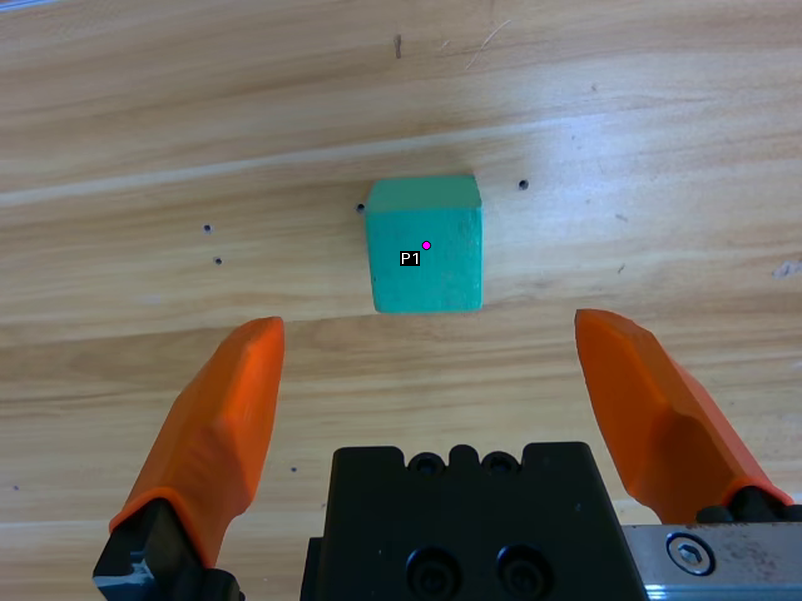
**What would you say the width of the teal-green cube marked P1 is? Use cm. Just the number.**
3.9

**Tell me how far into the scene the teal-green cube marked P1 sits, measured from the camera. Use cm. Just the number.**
16.9

